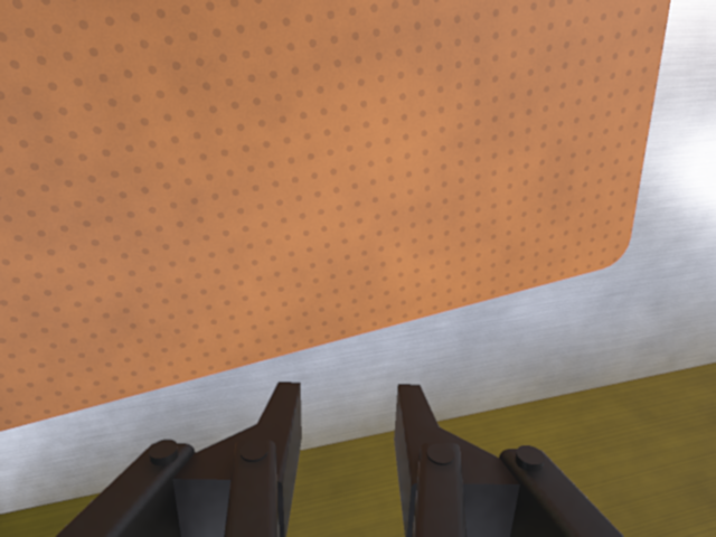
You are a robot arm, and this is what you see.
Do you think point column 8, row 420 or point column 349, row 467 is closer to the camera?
Point column 8, row 420
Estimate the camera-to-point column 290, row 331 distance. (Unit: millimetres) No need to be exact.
Approx. 244 millimetres
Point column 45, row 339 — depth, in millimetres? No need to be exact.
Approx. 212 millimetres
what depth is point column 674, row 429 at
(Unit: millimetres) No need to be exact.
Approx. 592 millimetres
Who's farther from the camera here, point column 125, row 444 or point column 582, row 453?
Point column 582, row 453
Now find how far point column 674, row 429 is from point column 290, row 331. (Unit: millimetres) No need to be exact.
Approx. 574 millimetres
